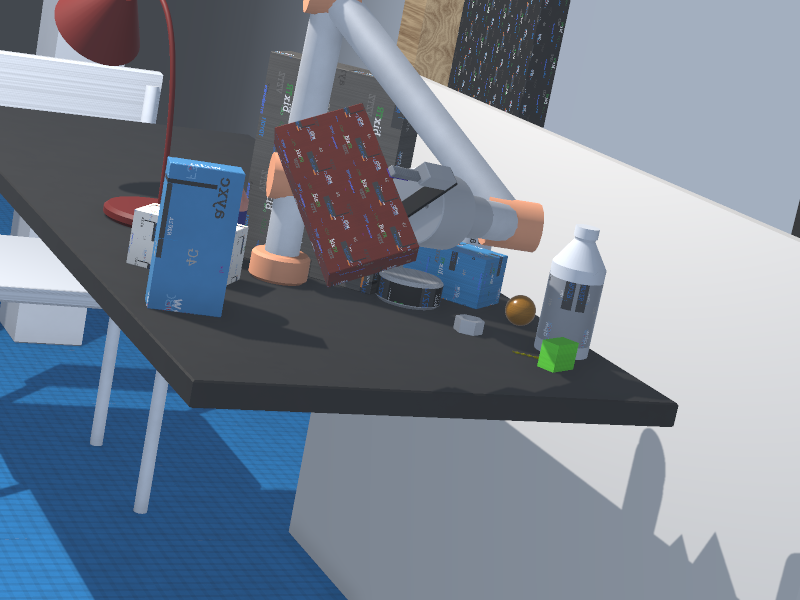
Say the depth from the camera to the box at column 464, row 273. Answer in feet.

About 7.5ft

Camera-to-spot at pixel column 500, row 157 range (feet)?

About 9.6ft

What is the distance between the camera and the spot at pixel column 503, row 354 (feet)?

About 6.8ft

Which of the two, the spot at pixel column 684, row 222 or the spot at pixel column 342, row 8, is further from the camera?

The spot at pixel column 684, row 222

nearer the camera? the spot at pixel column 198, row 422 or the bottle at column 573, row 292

The bottle at column 573, row 292

